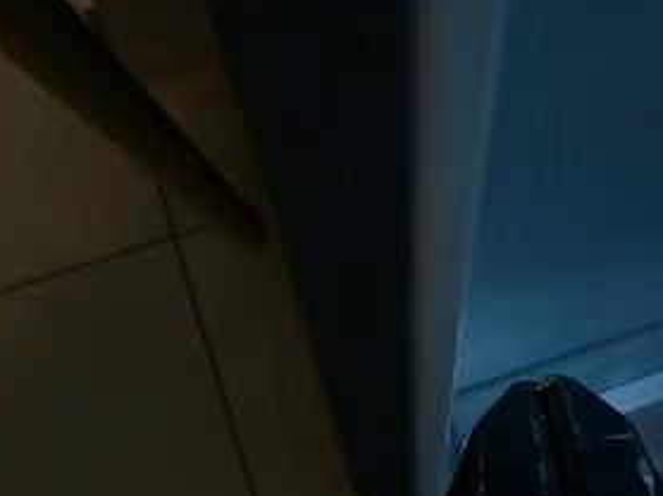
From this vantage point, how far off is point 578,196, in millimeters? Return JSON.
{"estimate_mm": 458}
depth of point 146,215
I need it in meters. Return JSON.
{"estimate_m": 0.834}
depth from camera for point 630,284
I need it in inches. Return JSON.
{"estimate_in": 17.1}
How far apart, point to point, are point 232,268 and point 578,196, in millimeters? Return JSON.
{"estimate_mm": 402}
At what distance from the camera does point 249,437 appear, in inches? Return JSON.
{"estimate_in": 29.1}
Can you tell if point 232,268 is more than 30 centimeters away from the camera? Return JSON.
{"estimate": true}
